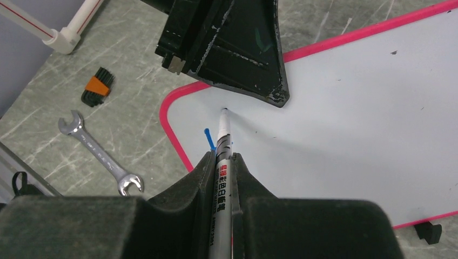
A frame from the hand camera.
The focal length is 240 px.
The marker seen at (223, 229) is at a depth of nine centimetres.
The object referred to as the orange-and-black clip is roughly seven centimetres long.
